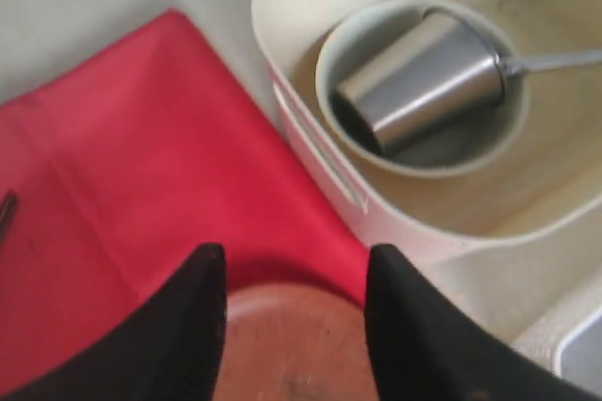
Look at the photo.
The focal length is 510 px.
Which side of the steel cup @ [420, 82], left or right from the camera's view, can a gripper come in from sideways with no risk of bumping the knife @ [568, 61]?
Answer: left
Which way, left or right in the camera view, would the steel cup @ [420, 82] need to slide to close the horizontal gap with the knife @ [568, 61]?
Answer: right
